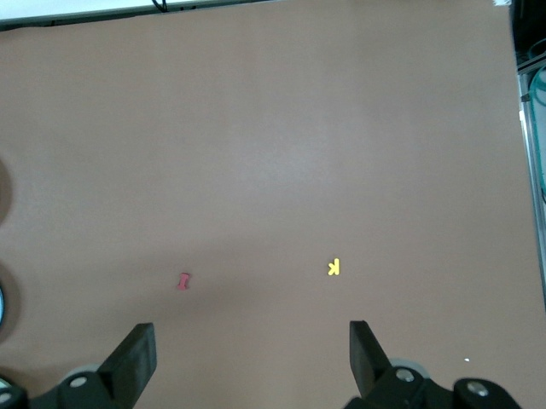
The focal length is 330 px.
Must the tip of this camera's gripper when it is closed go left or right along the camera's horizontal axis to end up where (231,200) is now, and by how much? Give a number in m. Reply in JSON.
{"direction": "left", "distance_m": 0.075}

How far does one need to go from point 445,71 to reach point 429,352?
597 millimetres

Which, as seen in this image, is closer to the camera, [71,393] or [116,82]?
[71,393]

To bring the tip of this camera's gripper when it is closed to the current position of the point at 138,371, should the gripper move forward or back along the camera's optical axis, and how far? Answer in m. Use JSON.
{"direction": "back", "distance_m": 0.034}

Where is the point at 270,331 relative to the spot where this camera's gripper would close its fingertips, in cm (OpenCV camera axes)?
(0.2, 19.8, 50.9)

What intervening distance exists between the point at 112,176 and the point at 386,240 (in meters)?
0.562

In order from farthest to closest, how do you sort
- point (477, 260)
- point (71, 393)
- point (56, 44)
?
point (477, 260) > point (56, 44) > point (71, 393)

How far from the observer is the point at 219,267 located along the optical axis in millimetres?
659

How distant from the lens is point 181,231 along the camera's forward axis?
0.649m

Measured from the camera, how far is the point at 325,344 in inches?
26.93

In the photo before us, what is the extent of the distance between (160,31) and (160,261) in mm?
444

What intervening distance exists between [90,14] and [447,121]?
73.4cm

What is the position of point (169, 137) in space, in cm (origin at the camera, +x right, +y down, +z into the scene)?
(-20.5, -13.3, 64.0)

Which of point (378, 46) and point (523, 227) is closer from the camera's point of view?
point (378, 46)

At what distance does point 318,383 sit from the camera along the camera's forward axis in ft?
2.252

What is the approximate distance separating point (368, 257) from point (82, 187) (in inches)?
23.04

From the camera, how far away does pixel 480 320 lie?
28.01 inches

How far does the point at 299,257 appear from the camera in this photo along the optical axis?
2.204 feet

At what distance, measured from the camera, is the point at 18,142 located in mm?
616

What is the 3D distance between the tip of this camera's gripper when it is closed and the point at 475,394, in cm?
9.9

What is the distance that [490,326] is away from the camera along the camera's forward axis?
0.714 metres

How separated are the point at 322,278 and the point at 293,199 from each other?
0.565ft

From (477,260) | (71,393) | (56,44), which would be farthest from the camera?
(477,260)

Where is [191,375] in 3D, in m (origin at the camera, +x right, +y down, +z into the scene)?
(-0.169, 0.343, 0.663)

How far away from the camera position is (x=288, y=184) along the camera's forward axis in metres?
0.663

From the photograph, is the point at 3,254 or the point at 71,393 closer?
the point at 71,393

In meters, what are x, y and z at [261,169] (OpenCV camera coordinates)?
(-0.027, -0.071, 0.658)
